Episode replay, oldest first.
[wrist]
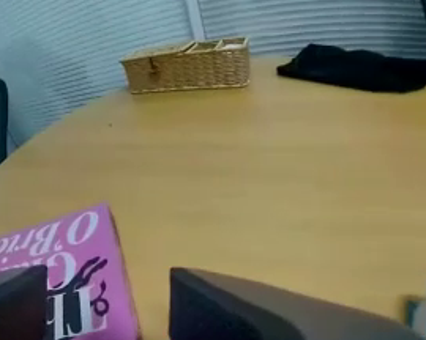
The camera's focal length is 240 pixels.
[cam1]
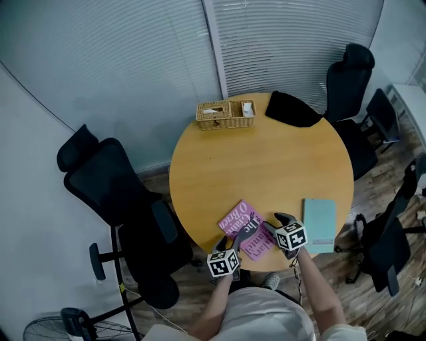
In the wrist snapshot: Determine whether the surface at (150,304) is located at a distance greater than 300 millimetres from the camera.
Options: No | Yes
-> No
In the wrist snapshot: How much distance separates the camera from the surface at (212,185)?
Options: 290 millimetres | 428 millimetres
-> 290 millimetres
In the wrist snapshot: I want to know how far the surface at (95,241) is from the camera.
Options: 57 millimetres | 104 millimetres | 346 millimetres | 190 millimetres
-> 190 millimetres
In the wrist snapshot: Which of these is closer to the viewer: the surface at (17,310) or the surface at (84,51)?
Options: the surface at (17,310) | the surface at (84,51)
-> the surface at (17,310)
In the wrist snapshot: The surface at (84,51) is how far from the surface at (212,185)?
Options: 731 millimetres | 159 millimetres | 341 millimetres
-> 731 millimetres
